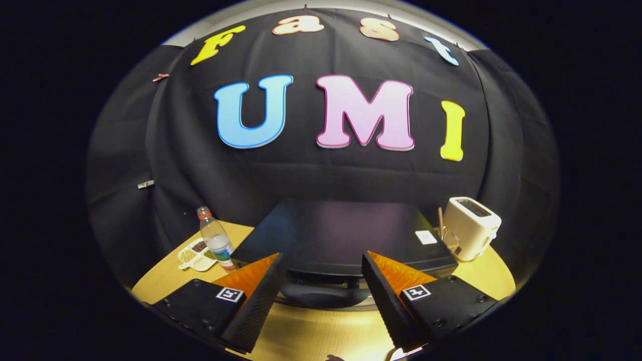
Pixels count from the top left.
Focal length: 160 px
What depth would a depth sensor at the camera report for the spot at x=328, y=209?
0.317 m

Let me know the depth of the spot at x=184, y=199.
0.615 m

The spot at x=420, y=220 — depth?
0.264 m

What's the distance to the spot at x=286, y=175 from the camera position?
0.579 m

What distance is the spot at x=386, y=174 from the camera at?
0.567 m

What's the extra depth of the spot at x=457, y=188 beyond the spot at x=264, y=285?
0.496 m

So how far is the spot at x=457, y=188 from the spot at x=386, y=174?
0.388 m

